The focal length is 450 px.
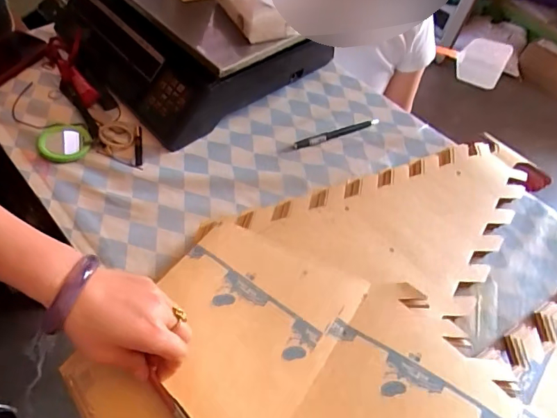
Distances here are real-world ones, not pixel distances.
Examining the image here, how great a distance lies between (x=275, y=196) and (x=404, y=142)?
9.28 inches

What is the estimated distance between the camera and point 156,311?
0.37m

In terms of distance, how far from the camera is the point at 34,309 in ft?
4.28

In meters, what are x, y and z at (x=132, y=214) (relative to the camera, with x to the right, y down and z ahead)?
(-0.179, 0.006, 0.535)

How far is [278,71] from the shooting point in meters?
0.66

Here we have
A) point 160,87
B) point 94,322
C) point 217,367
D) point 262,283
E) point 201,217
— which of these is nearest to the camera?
point 94,322

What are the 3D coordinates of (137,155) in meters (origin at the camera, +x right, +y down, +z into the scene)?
(-0.193, -0.073, 0.591)

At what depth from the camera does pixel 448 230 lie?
58.4 centimetres

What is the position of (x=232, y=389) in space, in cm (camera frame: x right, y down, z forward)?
(-4.3, 16.1, 41.1)

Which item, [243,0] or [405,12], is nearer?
[243,0]

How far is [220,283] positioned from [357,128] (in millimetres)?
341

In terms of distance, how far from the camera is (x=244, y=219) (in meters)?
0.55

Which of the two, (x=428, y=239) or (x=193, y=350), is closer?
(x=193, y=350)

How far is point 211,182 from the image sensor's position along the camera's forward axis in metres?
0.58

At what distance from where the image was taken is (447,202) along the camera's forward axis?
61.1 centimetres

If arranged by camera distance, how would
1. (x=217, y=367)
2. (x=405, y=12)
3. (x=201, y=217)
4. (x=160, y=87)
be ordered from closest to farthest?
1. (x=217, y=367)
2. (x=201, y=217)
3. (x=160, y=87)
4. (x=405, y=12)

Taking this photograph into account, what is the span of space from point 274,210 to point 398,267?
157mm

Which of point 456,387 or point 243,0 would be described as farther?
point 243,0

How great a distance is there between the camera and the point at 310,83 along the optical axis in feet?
2.47

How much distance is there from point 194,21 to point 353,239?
0.45 metres

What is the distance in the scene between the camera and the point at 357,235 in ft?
1.83

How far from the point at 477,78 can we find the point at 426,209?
2.375 feet

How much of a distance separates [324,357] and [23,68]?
64.5cm
